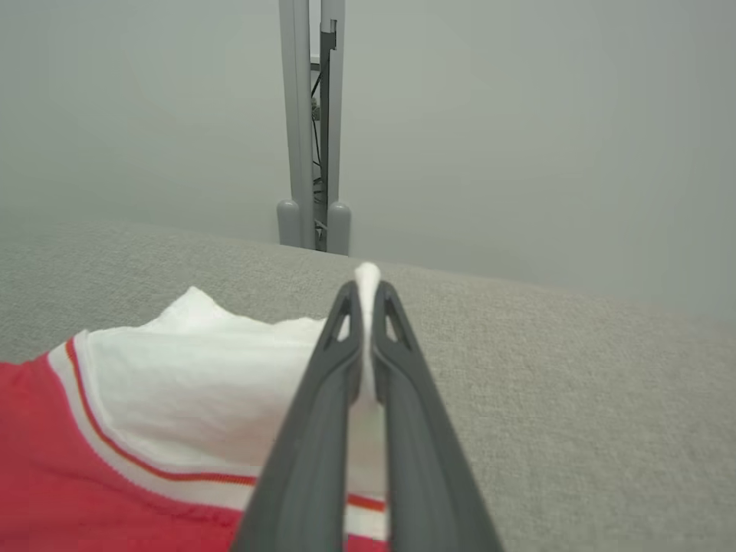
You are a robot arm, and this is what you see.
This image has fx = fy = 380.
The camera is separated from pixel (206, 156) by 23 inches.
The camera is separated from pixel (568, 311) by 11 inches.
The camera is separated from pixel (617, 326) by 10 inches.
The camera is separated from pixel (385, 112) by 21 inches.
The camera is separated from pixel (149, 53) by 21 inches.
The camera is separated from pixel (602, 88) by 18 inches.
